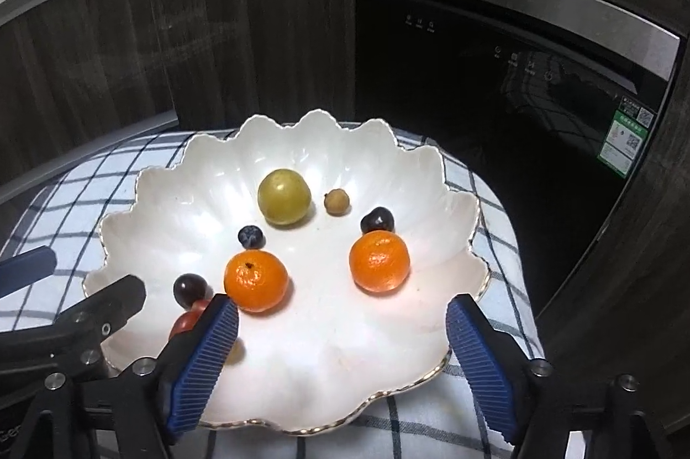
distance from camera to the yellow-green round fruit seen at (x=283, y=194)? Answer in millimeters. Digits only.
285
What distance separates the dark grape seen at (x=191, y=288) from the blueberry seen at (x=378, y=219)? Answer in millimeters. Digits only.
158
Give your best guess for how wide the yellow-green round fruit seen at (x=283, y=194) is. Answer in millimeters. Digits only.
47
